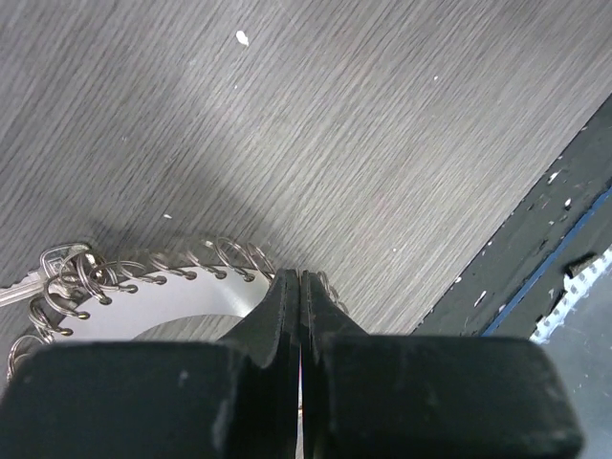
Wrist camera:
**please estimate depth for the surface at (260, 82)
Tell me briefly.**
Depth: 157 millimetres.

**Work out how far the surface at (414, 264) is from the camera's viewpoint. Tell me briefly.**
Depth: 227 millimetres.

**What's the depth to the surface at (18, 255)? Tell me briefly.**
The surface at (18, 255) sits about 150 millimetres away.

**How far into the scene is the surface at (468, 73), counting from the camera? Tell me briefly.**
It's 190 millimetres away.

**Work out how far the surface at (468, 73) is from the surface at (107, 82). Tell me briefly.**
Estimated: 167 millimetres.

